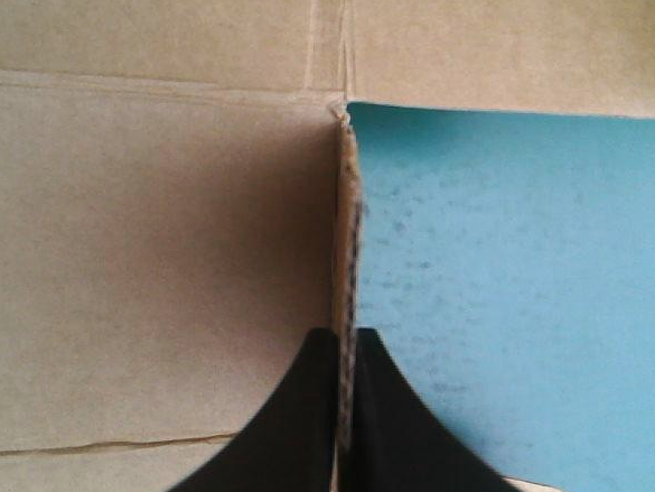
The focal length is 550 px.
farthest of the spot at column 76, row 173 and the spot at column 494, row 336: the spot at column 494, row 336
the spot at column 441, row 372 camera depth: 23.2 cm
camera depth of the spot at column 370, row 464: 7.3 cm
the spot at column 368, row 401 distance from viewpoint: 8.9 cm
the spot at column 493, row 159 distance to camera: 23.1 cm
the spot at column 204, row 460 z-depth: 20.1 cm
